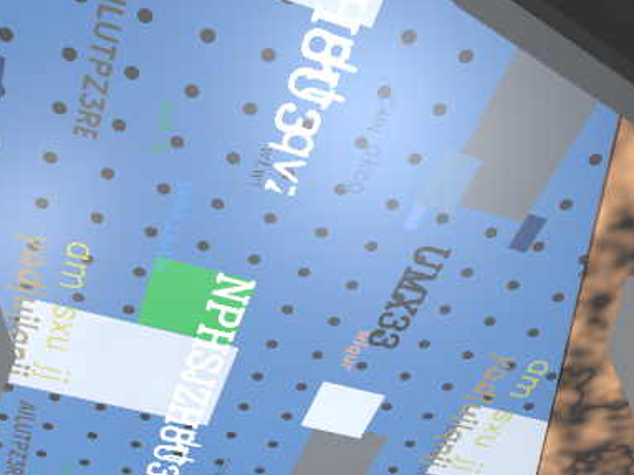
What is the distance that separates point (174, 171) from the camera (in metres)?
0.25

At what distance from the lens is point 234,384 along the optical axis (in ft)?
1.01

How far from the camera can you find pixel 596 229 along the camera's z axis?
0.872 feet

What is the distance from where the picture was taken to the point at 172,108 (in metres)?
0.24

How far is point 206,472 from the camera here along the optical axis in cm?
34.0

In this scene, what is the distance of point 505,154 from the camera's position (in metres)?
0.25

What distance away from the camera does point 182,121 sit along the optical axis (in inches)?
9.42

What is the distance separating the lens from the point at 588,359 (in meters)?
0.30

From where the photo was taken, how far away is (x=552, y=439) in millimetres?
330
